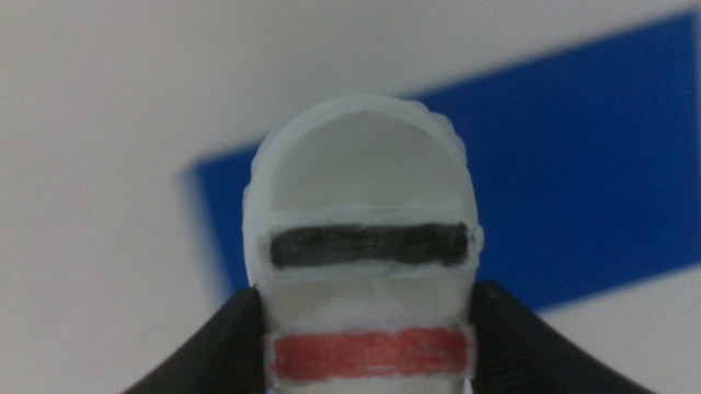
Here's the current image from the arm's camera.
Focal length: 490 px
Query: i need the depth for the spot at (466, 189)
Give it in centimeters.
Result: 19.1 centimeters.
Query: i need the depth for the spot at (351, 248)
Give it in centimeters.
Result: 9.9 centimeters.
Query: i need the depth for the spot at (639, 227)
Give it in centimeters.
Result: 19.5 centimeters.
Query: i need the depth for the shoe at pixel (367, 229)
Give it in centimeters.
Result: 10.0 centimeters.
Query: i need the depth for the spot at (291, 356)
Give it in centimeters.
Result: 9.8 centimeters.
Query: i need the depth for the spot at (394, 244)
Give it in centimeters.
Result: 10.0 centimeters.
